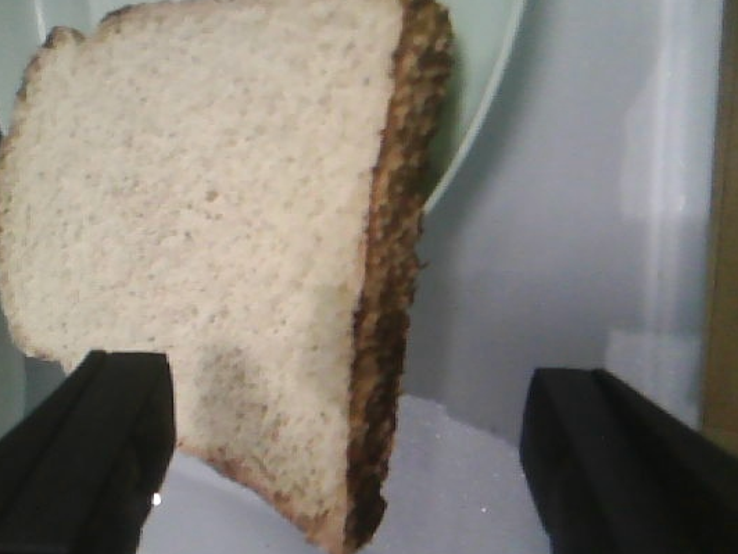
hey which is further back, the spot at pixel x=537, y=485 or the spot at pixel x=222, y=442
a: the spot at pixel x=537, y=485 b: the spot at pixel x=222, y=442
b: the spot at pixel x=222, y=442
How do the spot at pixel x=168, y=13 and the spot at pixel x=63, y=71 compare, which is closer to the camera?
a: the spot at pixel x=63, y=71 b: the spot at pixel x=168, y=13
b: the spot at pixel x=168, y=13
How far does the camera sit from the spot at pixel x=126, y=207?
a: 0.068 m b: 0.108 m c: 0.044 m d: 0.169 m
d: 0.169 m
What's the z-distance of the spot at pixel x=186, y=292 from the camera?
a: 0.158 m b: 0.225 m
a: 0.158 m
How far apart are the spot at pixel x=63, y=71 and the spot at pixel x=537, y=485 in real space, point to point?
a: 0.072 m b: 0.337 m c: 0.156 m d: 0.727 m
c: 0.156 m
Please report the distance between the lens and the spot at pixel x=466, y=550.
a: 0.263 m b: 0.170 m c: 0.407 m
b: 0.170 m
